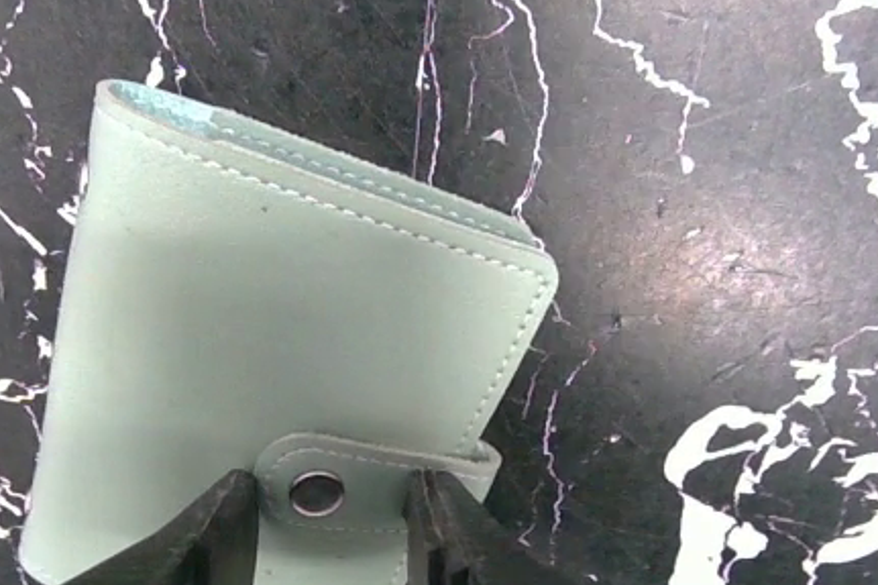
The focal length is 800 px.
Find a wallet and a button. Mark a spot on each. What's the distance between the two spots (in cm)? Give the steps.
Wallet: at (296, 314), depth ~ 13.0 cm
Button: at (318, 490), depth ~ 14.4 cm
Offset in the image plane ~ 3.0 cm
Depth offset = 14.4 - 13.0 = 1.4 cm
Distance = sqrt(offset in the image plane**2 + depth offset**2) = sqrt(3.0**2 + 1.4**2) = 3.3 cm
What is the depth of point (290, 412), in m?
0.140
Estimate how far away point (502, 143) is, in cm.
13.0
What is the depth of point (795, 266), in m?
0.133
